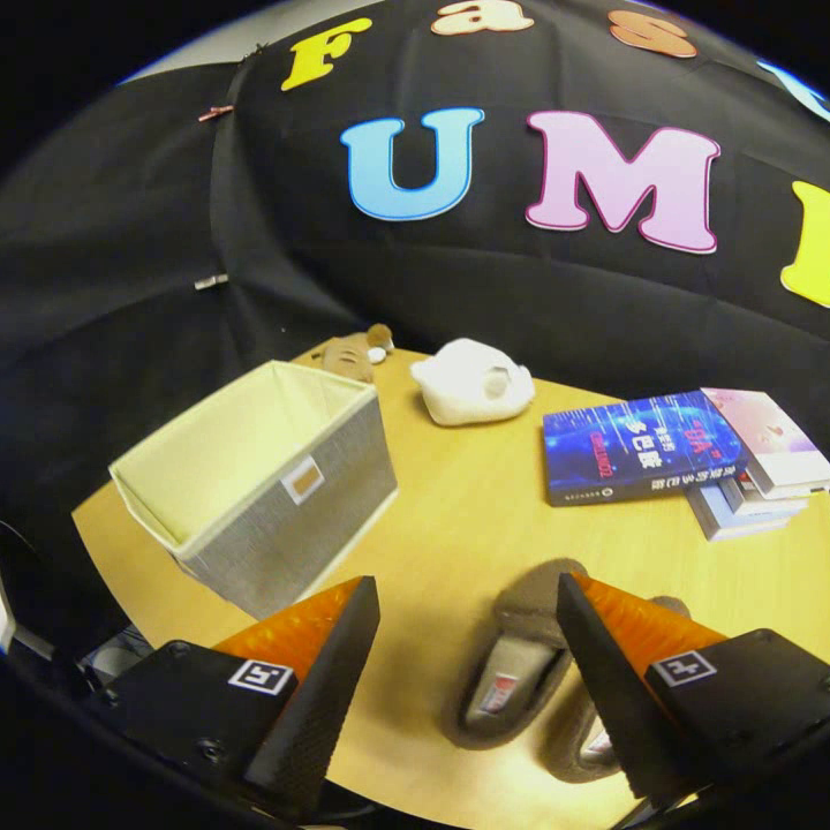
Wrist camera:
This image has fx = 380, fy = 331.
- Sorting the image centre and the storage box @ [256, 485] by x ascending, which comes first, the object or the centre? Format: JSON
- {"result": "the object"}
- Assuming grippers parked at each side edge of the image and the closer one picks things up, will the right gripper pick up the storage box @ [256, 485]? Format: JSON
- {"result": "no"}
